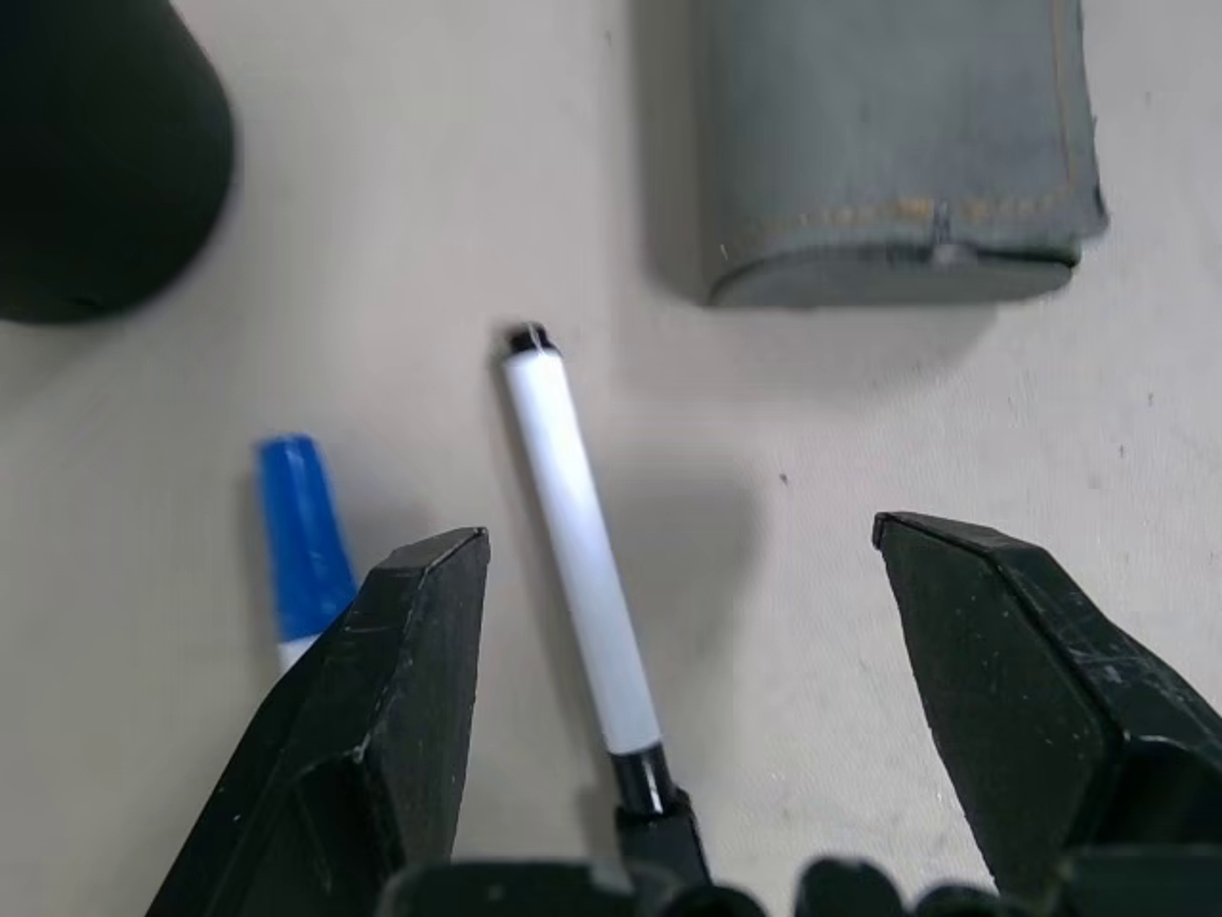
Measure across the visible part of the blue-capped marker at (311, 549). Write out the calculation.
True span ≈ 1.1 cm
Edge pixels: (268, 555), (344, 545)
Span in pixels = √((344 − 268)² + (555 − 545)²) = 77 px
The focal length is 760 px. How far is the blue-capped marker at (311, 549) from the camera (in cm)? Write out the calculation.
Distance = focal length × true span ÷ span in pixels = 760 × 1.1 ÷ 77 = 10.9 cm
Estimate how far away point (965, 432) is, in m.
0.136
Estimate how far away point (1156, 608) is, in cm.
13.7
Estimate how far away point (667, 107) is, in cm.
14.1
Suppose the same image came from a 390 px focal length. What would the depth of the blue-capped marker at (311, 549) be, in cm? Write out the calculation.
Distance = focal length × true span ÷ span in pixels = 390 × 1.1 ÷ 77 = 5.6 cm
